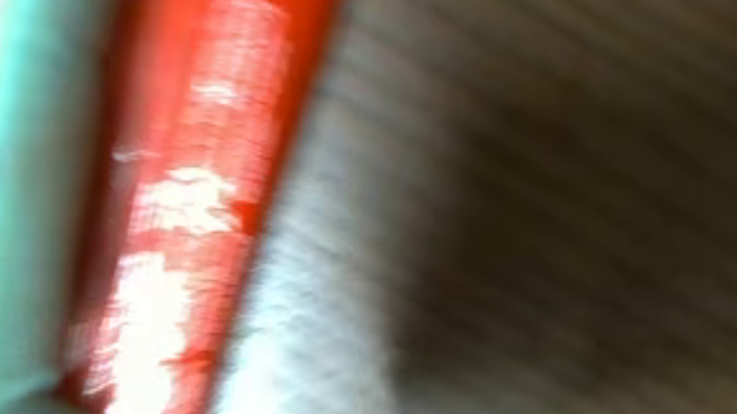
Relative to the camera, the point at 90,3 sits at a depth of 8.3 centimetres.
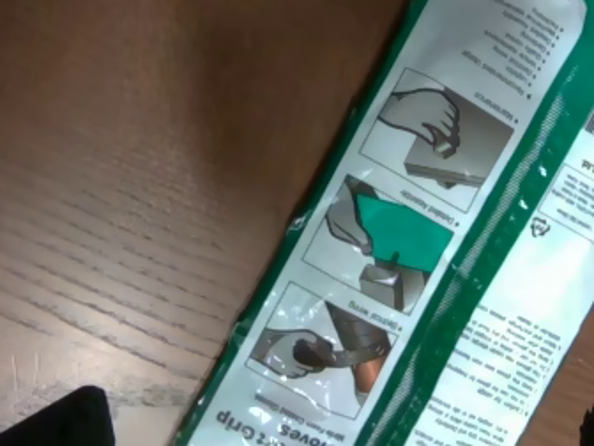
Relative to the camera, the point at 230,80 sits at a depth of 22.5 centimetres.
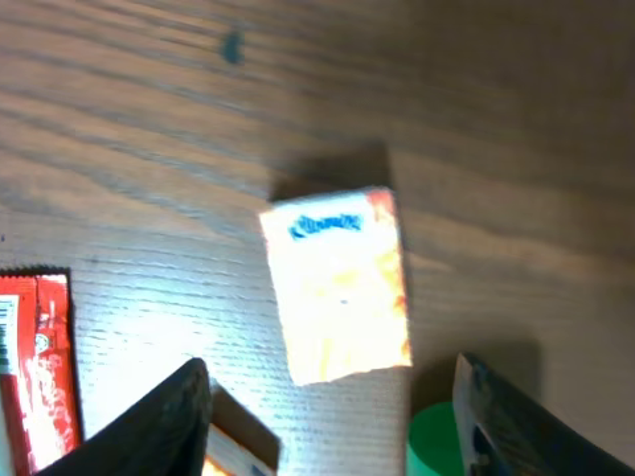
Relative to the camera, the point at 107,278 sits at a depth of 18.7 centimetres.
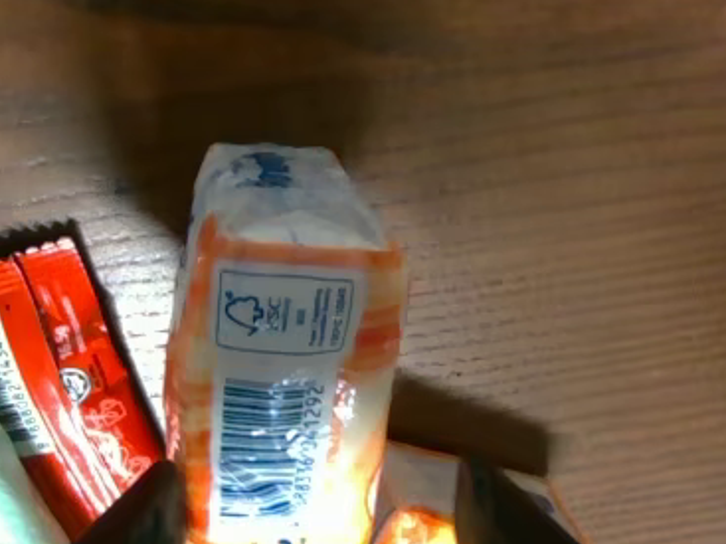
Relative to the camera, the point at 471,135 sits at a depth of 12.8 centimetres.
